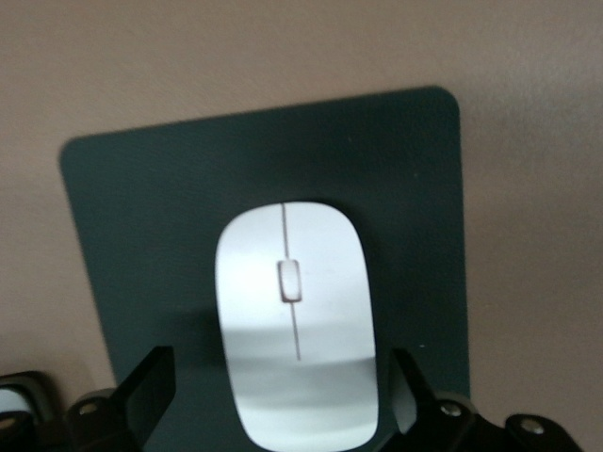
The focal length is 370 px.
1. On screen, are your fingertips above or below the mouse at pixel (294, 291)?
Below
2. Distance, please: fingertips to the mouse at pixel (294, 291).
Roughly 4.8 cm
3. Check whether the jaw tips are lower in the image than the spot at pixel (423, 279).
Yes
